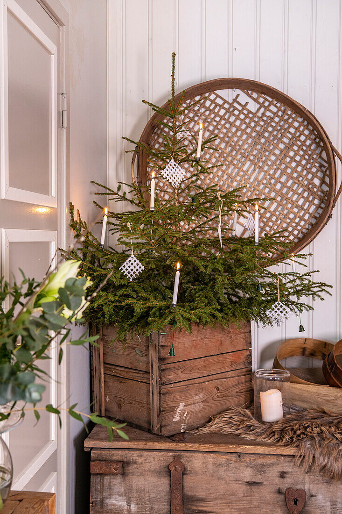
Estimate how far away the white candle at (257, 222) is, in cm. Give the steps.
Endpoints: (256, 204), (256, 245)
Real span ≈ 11.7 cm
Span in the image = 245 - 204 = 41 px
Focal length ≈ 410 px
Depth = focal length · real span / span in the image = 410 · 11.7 / 41 = 117.0 cm
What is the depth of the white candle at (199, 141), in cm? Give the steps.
Endpoints: (201, 123), (197, 159)
Real span ≈ 11.0 cm
Span in the image = √((201 - 197)² + (159 - 123)²) = 36 px
Depth = focal length · real span / span in the image = 410 · 11.0 / 36 = 125.3 cm
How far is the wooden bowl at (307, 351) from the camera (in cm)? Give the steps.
Endpoints: (277, 348), (332, 348)
Real span ≈ 21.5 cm
Span in the image = 332 - 277 = 55 px
Depth = focal length · real span / span in the image = 410 · 21.5 / 55 = 160.3 cm
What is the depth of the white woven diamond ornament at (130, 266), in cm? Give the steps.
Endpoints: (124, 274), (138, 261)
Real span ≈ 5.6 cm
Span in the image = √((138 - 124)² + (274 - 261)²) = 19 px
Depth = focal length · real span / span in the image = 410 · 5.6 / 19 = 120.8 cm
